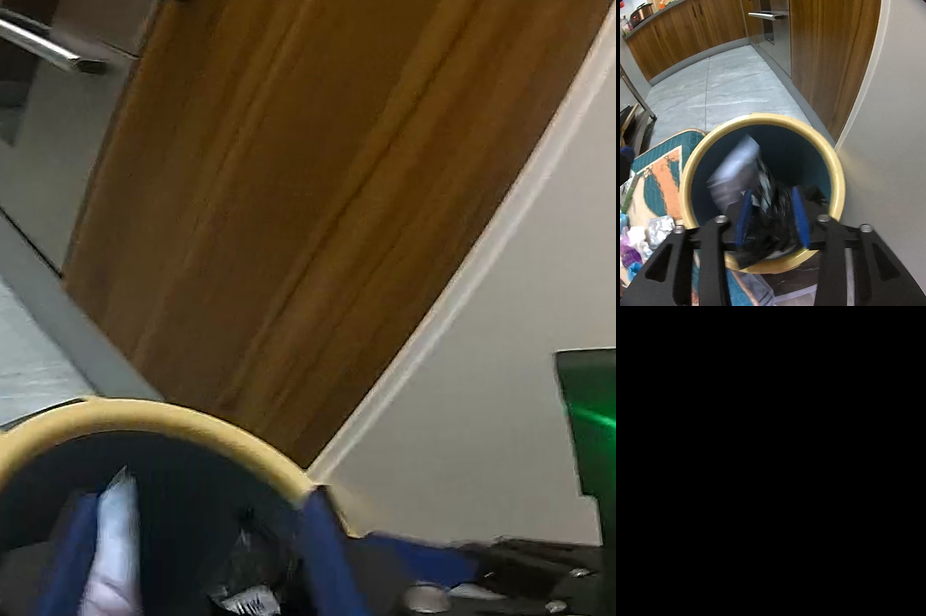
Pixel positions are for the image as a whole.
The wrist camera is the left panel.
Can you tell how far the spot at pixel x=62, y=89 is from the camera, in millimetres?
about 598 mm
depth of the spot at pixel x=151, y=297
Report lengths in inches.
about 22.3 in
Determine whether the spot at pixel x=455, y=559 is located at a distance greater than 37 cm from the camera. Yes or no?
no
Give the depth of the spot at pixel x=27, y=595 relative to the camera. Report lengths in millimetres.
about 71 mm
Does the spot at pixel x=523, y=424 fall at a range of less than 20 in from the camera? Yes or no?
yes
